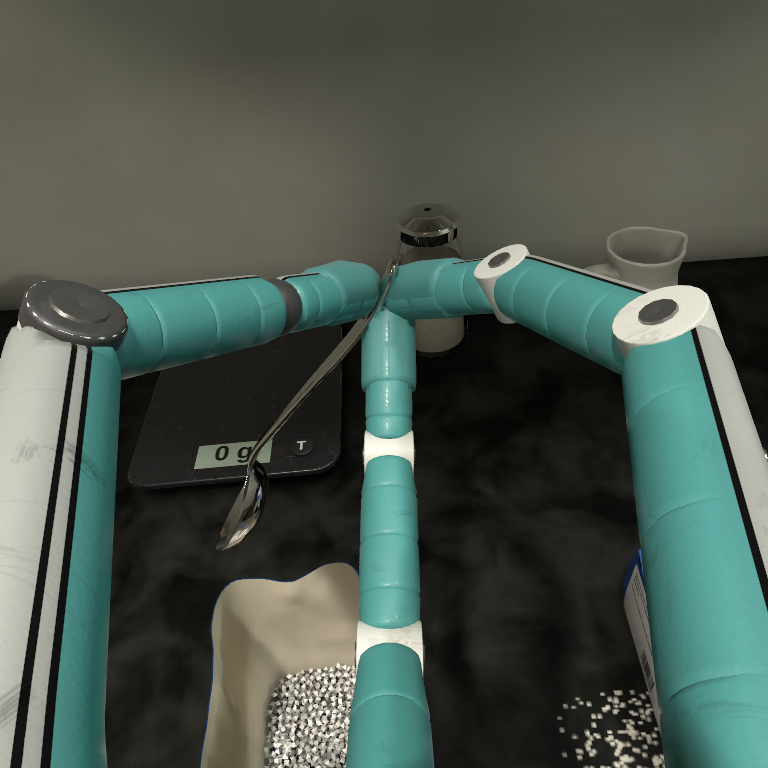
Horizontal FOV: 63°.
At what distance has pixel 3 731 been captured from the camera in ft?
0.153

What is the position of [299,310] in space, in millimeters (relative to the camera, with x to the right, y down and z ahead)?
(-18, -16, 137)

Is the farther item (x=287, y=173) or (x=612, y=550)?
(x=287, y=173)

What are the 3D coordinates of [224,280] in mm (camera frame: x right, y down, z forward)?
(-31, -20, 123)

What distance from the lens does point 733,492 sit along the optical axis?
0.064 m

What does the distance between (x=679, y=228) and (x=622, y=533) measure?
36.2cm

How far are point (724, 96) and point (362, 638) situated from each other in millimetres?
604

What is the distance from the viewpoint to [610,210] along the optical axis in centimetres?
62.8

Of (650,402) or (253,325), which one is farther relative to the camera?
(253,325)

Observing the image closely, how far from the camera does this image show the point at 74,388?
0.078 meters

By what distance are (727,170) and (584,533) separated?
397 millimetres

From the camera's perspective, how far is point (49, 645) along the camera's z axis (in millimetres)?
53

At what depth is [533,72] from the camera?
1.773ft

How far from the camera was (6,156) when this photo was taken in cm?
59.5

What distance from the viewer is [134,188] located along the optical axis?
2.021ft

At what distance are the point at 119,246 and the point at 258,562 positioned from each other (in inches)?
15.64

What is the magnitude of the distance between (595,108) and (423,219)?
200 mm

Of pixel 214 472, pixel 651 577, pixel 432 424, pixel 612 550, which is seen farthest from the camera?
pixel 432 424

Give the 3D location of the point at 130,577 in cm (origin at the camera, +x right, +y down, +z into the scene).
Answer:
(-18.0, 13.8, 44.4)

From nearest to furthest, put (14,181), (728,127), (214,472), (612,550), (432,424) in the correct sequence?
1. (612,550)
2. (214,472)
3. (432,424)
4. (728,127)
5. (14,181)

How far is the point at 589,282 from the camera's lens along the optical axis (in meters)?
0.112

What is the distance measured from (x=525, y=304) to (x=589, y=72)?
1.673 ft

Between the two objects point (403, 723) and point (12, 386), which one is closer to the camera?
point (12, 386)
